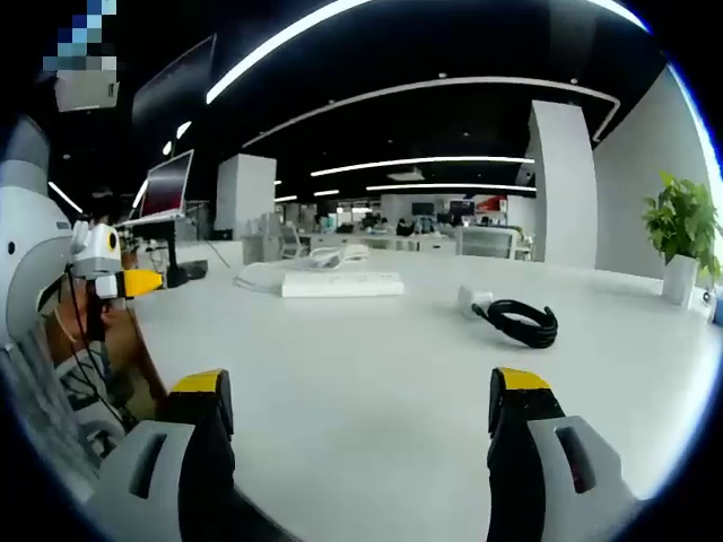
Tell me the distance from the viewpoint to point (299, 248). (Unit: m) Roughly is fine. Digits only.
3.5
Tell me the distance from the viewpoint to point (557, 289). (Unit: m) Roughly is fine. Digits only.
0.5
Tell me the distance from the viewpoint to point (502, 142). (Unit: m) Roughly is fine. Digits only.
3.2
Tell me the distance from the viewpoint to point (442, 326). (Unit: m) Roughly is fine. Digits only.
0.3
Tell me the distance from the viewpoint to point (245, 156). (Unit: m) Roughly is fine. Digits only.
4.4
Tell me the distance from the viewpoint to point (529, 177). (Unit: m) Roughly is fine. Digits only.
4.2
